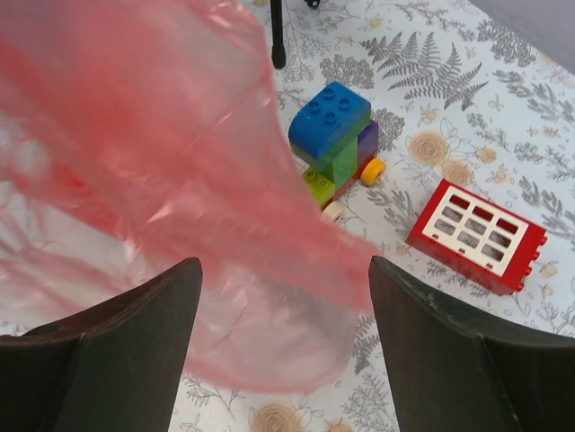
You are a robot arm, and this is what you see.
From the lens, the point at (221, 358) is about 33 centimetres away.
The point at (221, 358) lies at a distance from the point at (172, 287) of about 24 centimetres.
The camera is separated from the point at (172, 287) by 12 centimetres.
